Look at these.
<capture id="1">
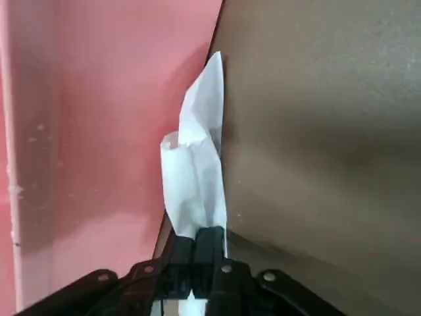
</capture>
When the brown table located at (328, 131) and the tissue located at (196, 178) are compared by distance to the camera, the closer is the brown table.
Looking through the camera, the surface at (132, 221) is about 0.177m away.
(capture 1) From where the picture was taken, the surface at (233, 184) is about 0.159m away.
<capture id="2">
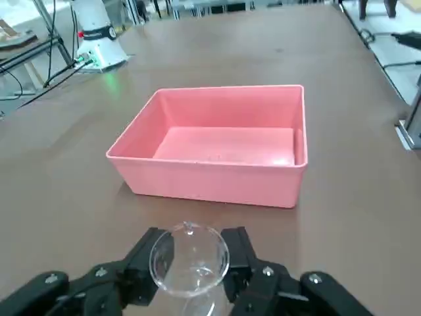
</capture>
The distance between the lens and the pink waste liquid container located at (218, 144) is 0.565m.
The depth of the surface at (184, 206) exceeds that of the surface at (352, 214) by 0.061m.
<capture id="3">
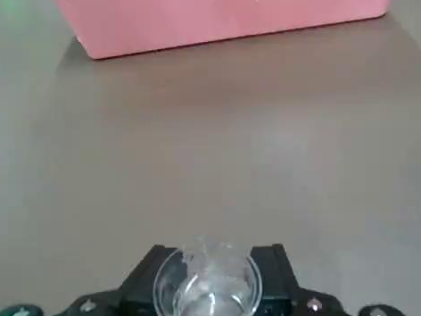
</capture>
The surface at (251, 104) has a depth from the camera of 0.268m.
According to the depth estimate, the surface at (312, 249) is 0.179m from the camera.
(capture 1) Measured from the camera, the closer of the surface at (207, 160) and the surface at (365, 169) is the surface at (365, 169).
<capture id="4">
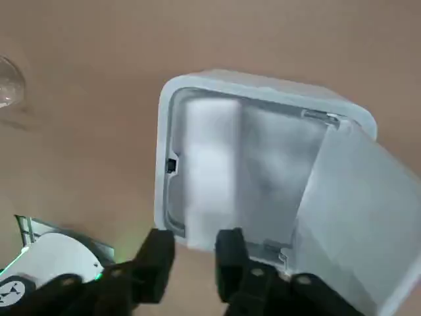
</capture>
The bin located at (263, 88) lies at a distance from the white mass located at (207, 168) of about 0.084m.
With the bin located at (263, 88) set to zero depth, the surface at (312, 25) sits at 0.074m.
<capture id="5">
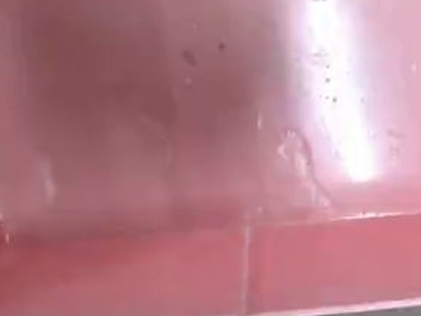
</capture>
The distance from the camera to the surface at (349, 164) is 0.339m.
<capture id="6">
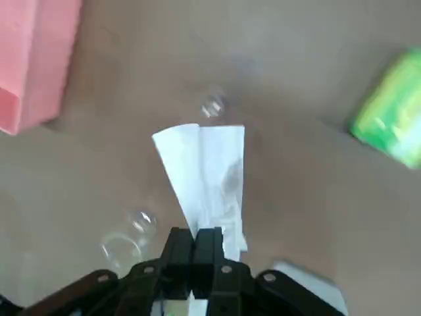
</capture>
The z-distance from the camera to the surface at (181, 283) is 0.111m.
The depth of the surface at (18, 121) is 0.409m.
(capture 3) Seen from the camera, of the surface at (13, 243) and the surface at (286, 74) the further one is the surface at (286, 74).
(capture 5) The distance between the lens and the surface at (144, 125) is 0.348m.
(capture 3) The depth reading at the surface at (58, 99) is 0.324m.
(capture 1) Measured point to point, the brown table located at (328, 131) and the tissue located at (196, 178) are 0.075m apart.
